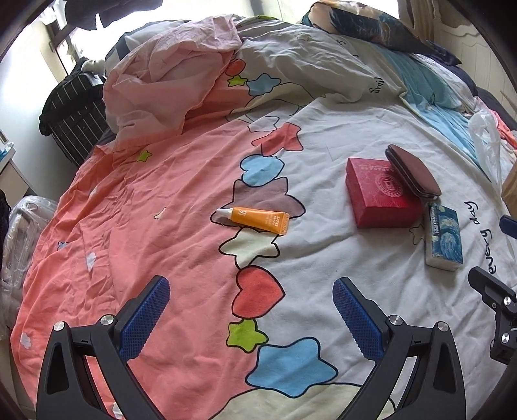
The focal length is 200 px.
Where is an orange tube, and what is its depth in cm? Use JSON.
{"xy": [255, 220], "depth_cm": 19.5}
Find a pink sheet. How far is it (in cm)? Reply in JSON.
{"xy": [165, 77], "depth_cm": 28.7}
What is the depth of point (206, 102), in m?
0.328
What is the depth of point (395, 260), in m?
0.144
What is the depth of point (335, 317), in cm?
13.4
